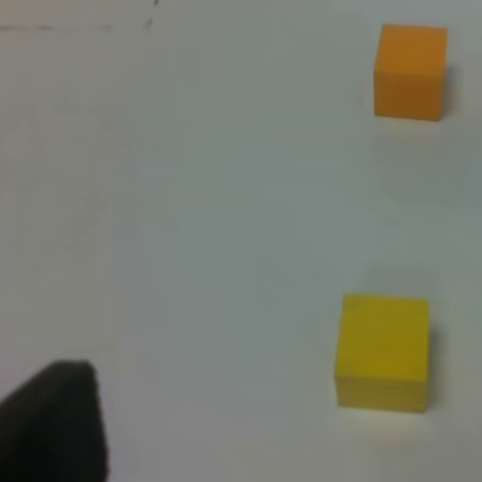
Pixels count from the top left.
Centering the tool tip on the orange block located at (411, 72) calls for a sideways translation of 3.7 centimetres right.
The fingertips would come level with the orange block located at (411, 72) after a forward move of 26.4 centimetres.
